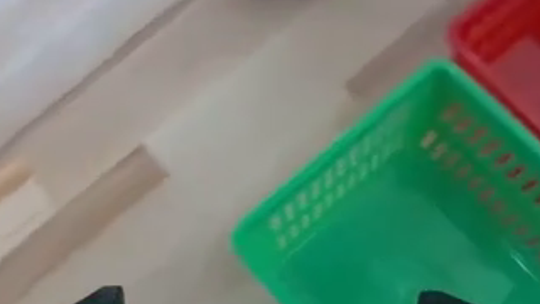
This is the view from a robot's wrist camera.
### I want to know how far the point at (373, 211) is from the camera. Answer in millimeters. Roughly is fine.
263

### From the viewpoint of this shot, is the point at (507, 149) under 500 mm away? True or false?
true

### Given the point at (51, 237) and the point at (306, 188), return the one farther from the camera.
point at (51, 237)

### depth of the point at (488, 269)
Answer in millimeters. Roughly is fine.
253

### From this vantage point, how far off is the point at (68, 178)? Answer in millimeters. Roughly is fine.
271

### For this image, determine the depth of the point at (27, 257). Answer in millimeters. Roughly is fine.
258

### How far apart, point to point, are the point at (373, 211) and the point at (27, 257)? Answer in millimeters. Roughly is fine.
170

